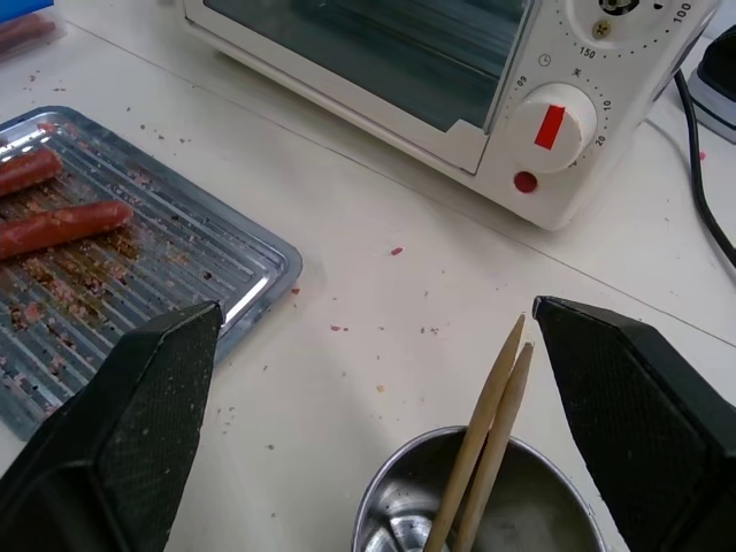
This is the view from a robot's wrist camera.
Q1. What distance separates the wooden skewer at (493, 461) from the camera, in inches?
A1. approx. 4.9 inches

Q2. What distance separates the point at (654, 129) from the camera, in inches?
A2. approx. 15.0 inches

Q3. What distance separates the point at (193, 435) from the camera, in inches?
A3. approx. 3.3 inches

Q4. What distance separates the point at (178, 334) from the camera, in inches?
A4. approx. 3.1 inches

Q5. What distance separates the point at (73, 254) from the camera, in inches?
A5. approx. 9.6 inches

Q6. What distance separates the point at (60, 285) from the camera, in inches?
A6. approx. 9.1 inches

